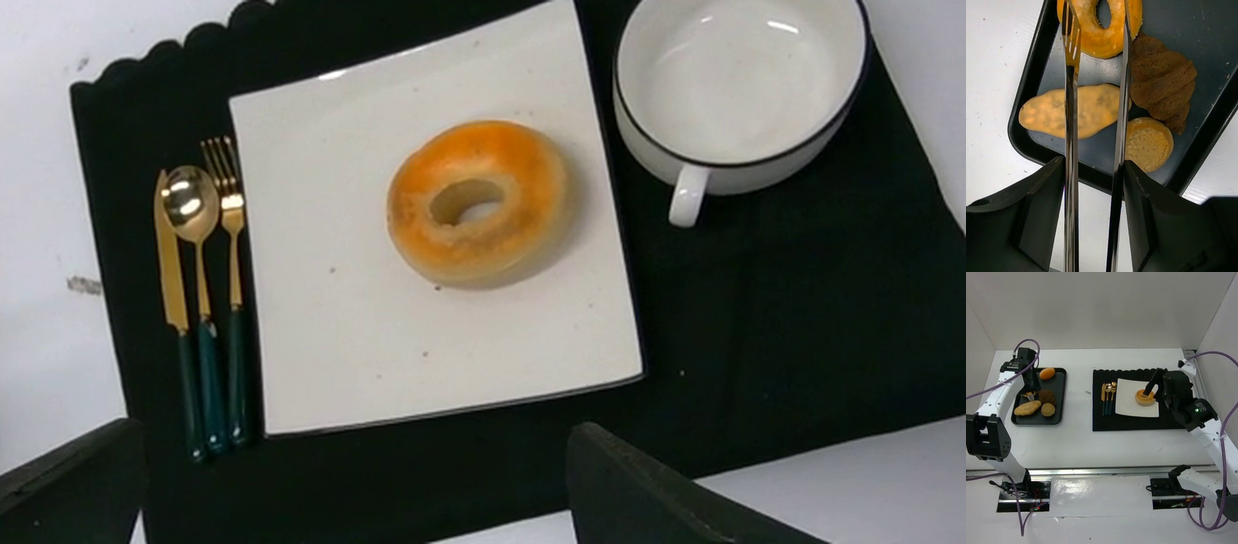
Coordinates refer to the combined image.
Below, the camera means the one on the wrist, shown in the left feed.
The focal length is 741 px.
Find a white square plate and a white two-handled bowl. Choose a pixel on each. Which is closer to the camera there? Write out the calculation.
White square plate: pixel (384, 341), depth ~ 41.6 cm
White two-handled bowl: pixel (741, 64), depth ~ 36.2 cm
Depths: 36.2 < 41.6
Closer: white two-handled bowl
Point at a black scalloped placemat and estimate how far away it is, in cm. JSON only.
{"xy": [816, 313], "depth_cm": 34.9}
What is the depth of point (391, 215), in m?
0.39
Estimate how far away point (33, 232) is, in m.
0.53
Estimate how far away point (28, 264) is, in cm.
53.0
